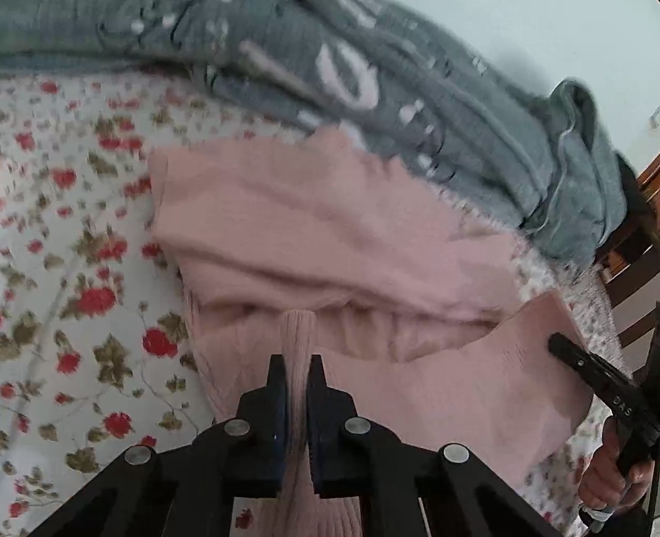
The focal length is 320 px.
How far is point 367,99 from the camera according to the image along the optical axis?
1.113 ft

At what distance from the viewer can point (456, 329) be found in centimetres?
26.1

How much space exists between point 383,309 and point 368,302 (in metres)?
0.01

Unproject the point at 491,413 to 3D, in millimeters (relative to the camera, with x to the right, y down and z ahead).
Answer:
(114, 97, 184)

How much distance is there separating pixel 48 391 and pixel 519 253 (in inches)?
24.29

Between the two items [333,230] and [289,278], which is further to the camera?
[333,230]

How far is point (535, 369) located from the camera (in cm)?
21.6

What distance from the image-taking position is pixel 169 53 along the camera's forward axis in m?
0.26

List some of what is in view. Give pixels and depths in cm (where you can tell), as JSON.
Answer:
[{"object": "bunched grey blanket", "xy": [351, 62], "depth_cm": 31.1}, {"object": "pink sweater", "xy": [330, 234], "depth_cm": 22.1}, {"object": "flowery sheet", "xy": [13, 244]}]

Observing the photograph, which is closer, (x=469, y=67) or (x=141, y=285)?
(x=141, y=285)

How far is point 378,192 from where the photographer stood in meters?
0.32

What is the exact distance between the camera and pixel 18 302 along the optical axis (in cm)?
11.0

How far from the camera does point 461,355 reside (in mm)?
207

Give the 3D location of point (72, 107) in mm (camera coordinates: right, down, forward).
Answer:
(-247, -166, 208)

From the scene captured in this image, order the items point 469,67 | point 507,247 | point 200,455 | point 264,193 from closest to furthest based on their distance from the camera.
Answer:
point 200,455, point 264,193, point 507,247, point 469,67

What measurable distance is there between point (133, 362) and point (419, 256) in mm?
228

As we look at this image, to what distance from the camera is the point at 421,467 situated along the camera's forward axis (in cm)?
6.5

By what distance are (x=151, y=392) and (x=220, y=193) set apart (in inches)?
4.84
